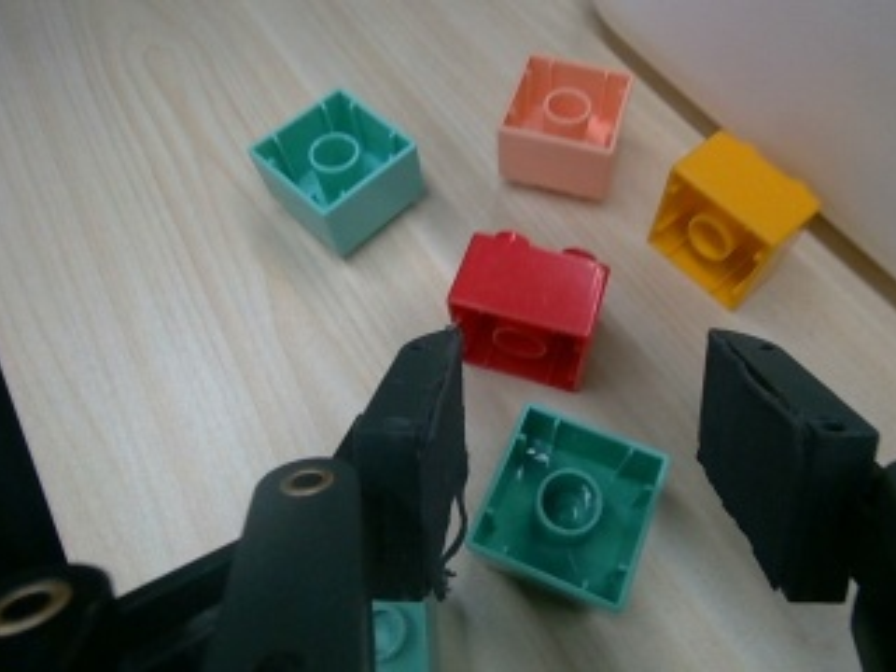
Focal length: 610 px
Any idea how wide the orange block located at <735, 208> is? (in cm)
3.2 cm.

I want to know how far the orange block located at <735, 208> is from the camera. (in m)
0.141 m.

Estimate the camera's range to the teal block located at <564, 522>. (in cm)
12.5 cm.

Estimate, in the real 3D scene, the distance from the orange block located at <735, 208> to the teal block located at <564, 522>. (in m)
0.080 m.

